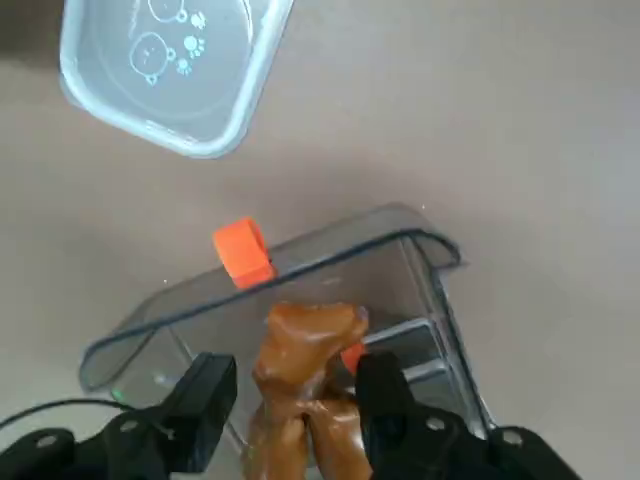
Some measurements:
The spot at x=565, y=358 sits 28.6 cm from the camera.
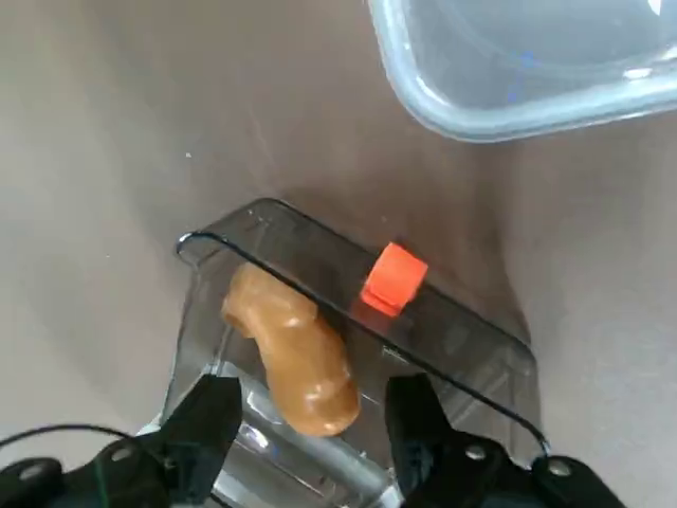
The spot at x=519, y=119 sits 11.9 cm from the camera.
